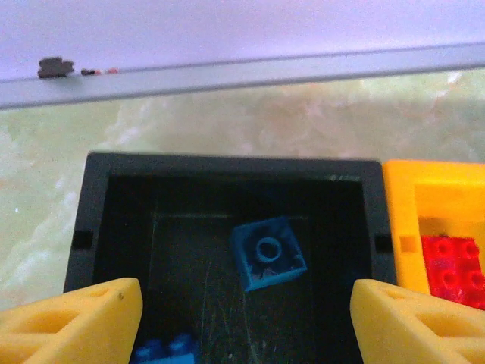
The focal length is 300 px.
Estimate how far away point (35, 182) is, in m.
0.191
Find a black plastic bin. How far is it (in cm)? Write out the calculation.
Location: (227, 165)
Edges: (69, 256), (393, 265)
Apparent span = √((393 - 69)² + (265 - 256)²) = 324 px
Physical span ≈ 11.8 cm
Distance from the camera = focal length · physical span / apparent span = 300 · 11.8 / 324 = 10.9 cm
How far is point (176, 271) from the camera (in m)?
0.178
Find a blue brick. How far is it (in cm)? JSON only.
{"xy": [268, 252], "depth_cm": 16.6}
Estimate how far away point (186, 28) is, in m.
0.210
